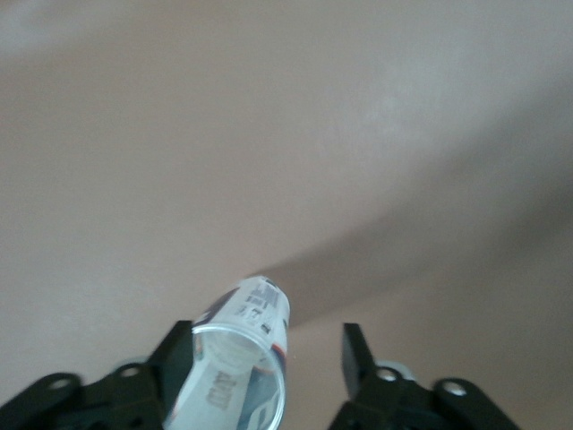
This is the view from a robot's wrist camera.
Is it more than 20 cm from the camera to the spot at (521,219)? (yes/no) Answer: yes
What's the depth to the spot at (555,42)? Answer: 40.2 cm
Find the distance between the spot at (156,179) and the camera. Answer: 40.2 cm
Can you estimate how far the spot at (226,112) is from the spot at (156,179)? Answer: 11.3 cm
